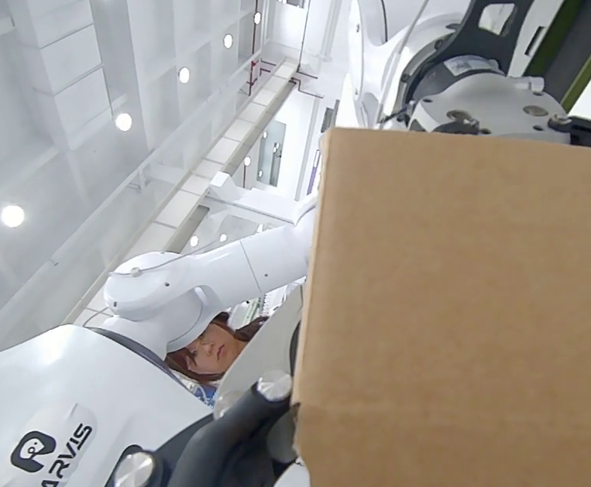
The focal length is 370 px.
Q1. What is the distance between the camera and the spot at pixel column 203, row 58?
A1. 650.8cm

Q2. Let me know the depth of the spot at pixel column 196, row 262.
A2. 53.7cm

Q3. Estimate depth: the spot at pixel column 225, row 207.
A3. 635.3cm

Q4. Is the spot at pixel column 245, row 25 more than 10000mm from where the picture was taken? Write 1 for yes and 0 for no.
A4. 0

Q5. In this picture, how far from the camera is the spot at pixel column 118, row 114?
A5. 541.2cm

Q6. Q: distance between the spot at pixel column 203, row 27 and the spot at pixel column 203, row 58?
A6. 47.6cm

